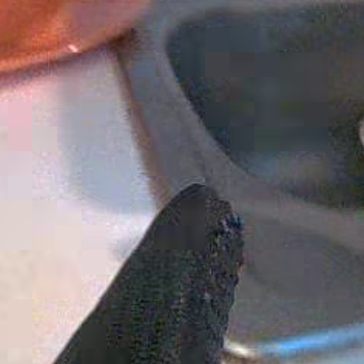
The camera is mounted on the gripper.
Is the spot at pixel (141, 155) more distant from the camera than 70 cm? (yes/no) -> No.
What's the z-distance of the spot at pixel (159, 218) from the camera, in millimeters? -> Around 95 mm.
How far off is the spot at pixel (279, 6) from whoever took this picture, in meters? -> About 0.514 m.
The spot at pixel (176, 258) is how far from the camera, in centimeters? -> It's roughly 8.1 cm from the lens.
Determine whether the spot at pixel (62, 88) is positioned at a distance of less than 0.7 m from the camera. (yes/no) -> Yes.
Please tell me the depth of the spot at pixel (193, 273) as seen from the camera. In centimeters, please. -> I'd estimate 7.8 cm.
